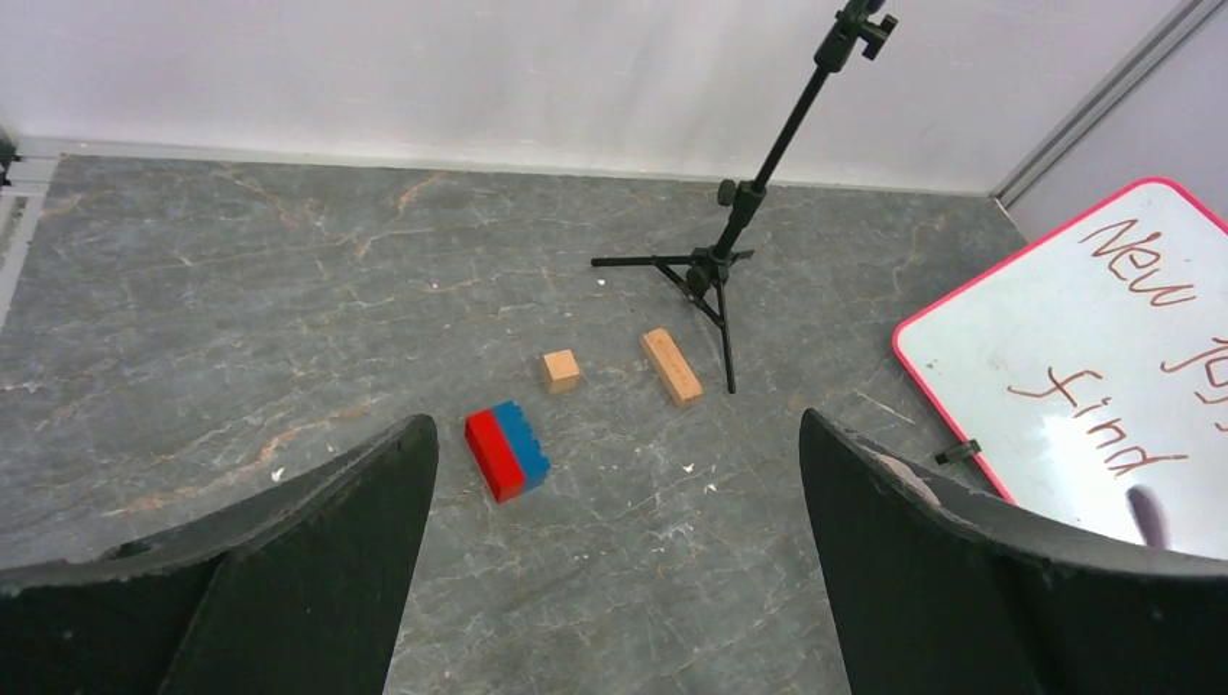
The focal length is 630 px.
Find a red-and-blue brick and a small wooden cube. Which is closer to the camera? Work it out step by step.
Red-and-blue brick: pixel (513, 464), depth: about 46.2 cm
Small wooden cube: pixel (561, 368), depth: about 52.4 cm
Compare the depths: 46.2 < 52.4
Answer: red-and-blue brick
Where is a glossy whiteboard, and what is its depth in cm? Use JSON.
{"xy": [1063, 358], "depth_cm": 58.6}
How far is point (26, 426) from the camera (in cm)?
41.8
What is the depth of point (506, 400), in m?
0.523
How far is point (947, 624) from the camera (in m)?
0.082
